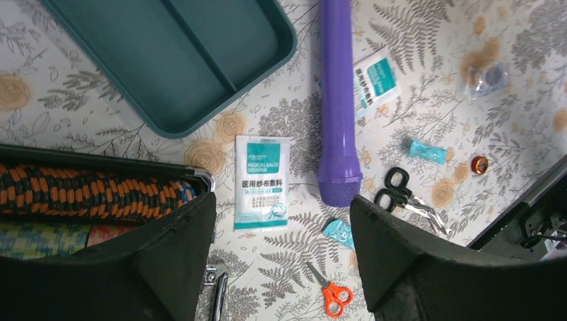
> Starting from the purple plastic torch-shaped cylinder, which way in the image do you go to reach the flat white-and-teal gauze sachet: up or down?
Down.
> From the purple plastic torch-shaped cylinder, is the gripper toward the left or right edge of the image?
Left.
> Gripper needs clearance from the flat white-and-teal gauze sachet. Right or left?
Right.
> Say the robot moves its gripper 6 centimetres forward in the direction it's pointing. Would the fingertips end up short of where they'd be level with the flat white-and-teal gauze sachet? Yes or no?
Yes.
